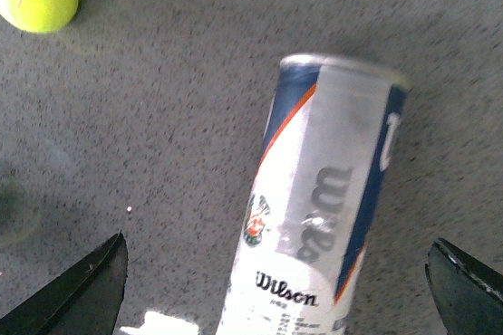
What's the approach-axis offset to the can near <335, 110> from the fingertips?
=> 9.3 cm
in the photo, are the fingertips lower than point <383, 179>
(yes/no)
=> Yes
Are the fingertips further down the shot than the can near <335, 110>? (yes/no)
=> Yes
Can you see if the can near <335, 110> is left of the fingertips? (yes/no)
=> No
